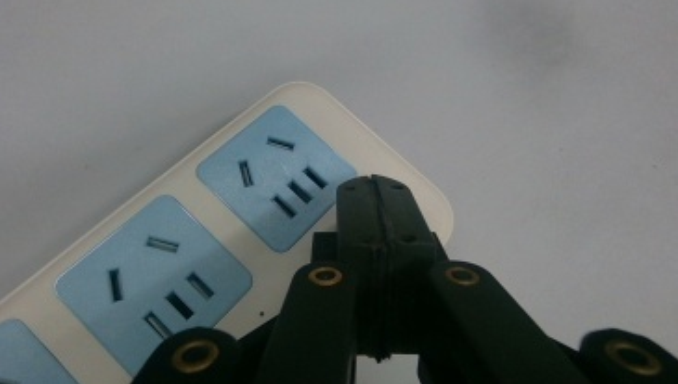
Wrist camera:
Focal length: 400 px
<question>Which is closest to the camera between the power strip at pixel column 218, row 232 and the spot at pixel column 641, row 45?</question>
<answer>The power strip at pixel column 218, row 232</answer>
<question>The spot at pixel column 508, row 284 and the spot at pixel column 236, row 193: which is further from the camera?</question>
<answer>The spot at pixel column 508, row 284</answer>
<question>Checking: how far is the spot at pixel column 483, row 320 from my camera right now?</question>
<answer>~6.1 centimeters</answer>
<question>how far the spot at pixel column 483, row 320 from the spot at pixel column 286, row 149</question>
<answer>~7.4 centimeters</answer>
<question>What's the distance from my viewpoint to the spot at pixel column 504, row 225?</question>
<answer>~15.7 centimeters</answer>
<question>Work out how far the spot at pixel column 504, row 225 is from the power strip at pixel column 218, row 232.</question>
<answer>~10.9 centimeters</answer>
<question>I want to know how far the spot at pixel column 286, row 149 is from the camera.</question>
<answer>~11.7 centimeters</answer>
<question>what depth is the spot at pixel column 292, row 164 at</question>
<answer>~11.6 centimeters</answer>
